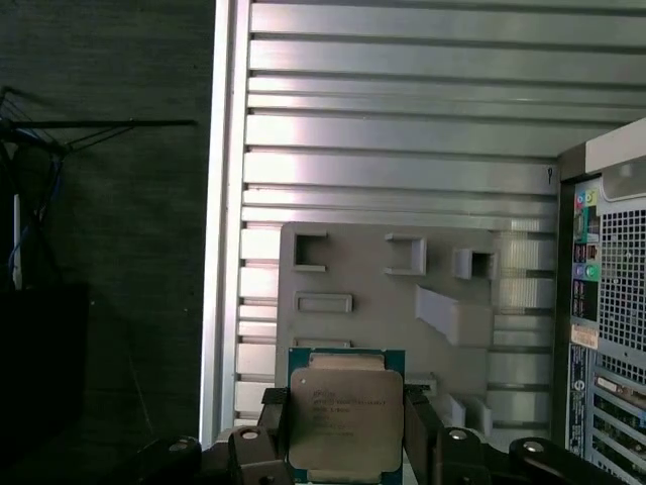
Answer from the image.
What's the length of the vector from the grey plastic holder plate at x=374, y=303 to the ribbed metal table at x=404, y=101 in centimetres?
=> It's about 21.3 cm.
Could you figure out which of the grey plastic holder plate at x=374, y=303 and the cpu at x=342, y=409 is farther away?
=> The grey plastic holder plate, it's more distant.
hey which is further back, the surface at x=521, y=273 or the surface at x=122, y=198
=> I'd go with the surface at x=122, y=198.
